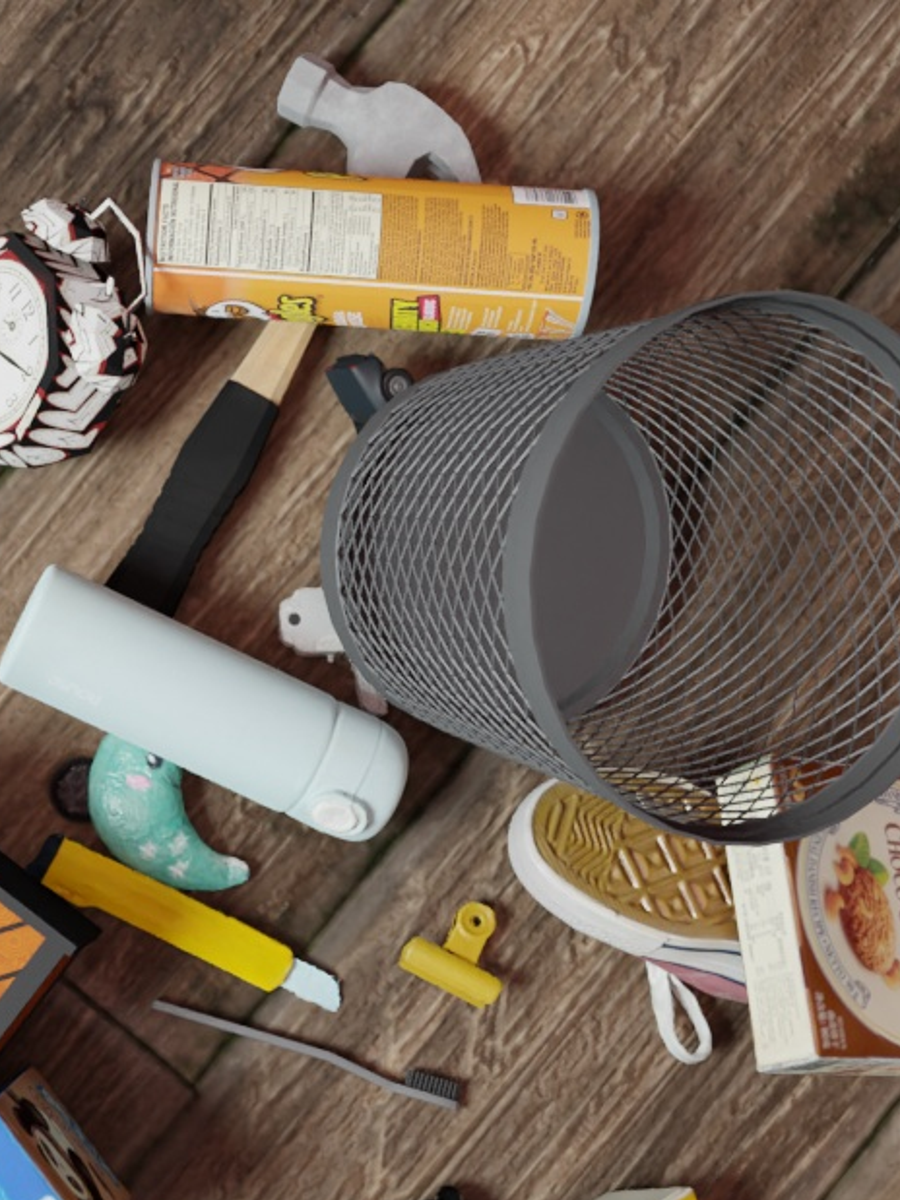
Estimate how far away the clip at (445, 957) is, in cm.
91.8
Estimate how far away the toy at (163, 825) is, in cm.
92.8
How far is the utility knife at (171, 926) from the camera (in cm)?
91.8
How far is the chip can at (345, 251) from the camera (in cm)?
88.4
